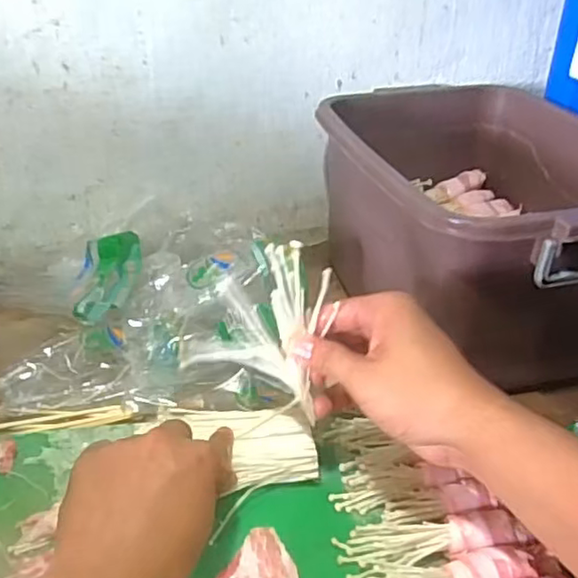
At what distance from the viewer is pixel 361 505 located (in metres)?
0.439

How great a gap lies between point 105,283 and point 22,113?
19.2 cm

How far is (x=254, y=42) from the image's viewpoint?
2.271 ft

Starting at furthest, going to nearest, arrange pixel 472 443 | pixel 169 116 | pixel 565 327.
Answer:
pixel 169 116
pixel 565 327
pixel 472 443

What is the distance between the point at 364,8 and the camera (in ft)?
2.320

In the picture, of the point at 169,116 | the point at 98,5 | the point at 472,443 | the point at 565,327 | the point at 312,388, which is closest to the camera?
the point at 472,443

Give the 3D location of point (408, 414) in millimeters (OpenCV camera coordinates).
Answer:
(68, 72, 362)

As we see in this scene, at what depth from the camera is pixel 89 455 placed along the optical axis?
1.190ft

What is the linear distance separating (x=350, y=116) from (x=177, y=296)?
0.950 feet

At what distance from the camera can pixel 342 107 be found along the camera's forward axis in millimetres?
735

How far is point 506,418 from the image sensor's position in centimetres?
33.6

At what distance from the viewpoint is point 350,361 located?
38.8cm

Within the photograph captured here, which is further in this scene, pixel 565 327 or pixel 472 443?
pixel 565 327

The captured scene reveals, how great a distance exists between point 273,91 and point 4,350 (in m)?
0.393

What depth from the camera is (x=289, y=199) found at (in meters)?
0.791

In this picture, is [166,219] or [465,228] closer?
[465,228]

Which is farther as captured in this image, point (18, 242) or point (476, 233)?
point (18, 242)

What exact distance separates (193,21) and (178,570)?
54.0 centimetres

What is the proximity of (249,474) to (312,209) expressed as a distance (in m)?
0.429

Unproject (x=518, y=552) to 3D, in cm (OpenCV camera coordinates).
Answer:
(14.2, 16.3, 38.3)

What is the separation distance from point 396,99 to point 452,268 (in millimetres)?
325

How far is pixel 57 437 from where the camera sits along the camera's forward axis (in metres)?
0.493

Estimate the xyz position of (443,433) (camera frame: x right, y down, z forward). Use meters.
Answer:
(0.086, 0.081, 0.352)
